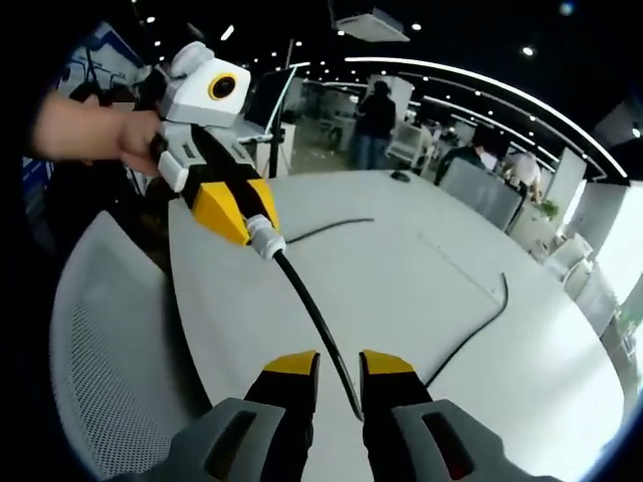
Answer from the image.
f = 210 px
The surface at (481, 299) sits 39.9 cm from the camera.
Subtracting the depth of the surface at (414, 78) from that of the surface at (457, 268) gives -324.9 cm.
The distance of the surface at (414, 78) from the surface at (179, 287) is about 598.7 cm.
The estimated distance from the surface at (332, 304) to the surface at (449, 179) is 104.3 cm.
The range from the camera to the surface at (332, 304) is 33.1 cm.
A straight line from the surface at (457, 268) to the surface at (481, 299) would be 10.7 cm long.
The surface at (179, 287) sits 28.4 cm from the camera.
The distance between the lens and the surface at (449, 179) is 99.6 cm.
